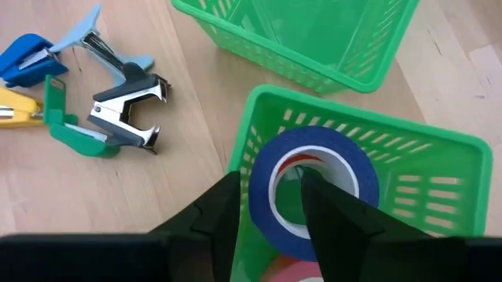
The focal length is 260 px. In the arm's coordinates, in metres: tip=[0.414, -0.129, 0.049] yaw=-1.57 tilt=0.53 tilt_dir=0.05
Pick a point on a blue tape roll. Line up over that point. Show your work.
Blue tape roll: at (269, 176)
Going straight down, the gripper lands at: (274, 184)
Error right in the picture ≈ -0.002 m
Error up in the picture ≈ 0.003 m
Picture right, in the arm's axes = (cos(yaw), sin(yaw)) = (cos(-1.57), sin(-1.57)) = (0.001, -1.000)
Picture up, in the arm's axes = (-sin(yaw), cos(yaw)) = (1.000, 0.001)
Move = error right * picture right + error up * picture up = -0.002 * (0.001, -1.000) + 0.003 * (1.000, 0.001) = (0.003, 0.002) m
Target = tip + move = (0.414, -0.129) + (0.003, 0.002) = (0.417, -0.127) m
Distance to move = sqrt(0.003^2 + 0.002^2) = 0.004 m
Lined up before the move (within 0.02 m)? 0.004 < 0.02, so yes
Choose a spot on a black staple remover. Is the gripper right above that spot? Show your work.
Black staple remover: at (129, 110)
Going straight down, the gripper lands at: (274, 184)
Error right in the picture ≈ -0.090 m
Error up in the picture ≈ 0.047 m
Picture right, in the arm's axes = (cos(yaw), sin(yaw)) = (cos(-1.57), sin(-1.57)) = (0.001, -1.000)
Picture up, in the arm's axes = (-sin(yaw), cos(yaw)) = (1.000, 0.001)
Move = error right * picture right + error up * picture up = -0.090 * (0.001, -1.000) + 0.047 * (1.000, 0.001) = (0.047, 0.090) m
Target = tip + move = (0.414, -0.129) + (0.047, 0.090) = (0.461, -0.039) m
Distance to move = sqrt(0.047^2 + 0.090^2) = 0.102 m
Lined up (within 0.02 m)? 0.102 >= 0.02, so no
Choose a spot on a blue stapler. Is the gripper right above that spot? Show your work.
Blue stapler: at (28, 54)
Going straight down, the gripper lands at: (274, 184)
Error right in the picture ≈ -0.159 m
Error up in the picture ≈ 0.084 m
Picture right, in the arm's axes = (cos(yaw), sin(yaw)) = (cos(-1.57), sin(-1.57)) = (0.001, -1.000)
Picture up, in the arm's axes = (-sin(yaw), cos(yaw)) = (1.000, 0.001)
Move = error right * picture right + error up * picture up = -0.159 * (0.001, -1.000) + 0.084 * (1.000, 0.001) = (0.084, 0.159) m
Target = tip + move = (0.414, -0.129) + (0.084, 0.159) = (0.498, 0.030) m
Distance to move = sqrt(0.084^2 + 0.159^2) = 0.180 m
Lined up (within 0.02 m)? 0.180 >= 0.02, so no
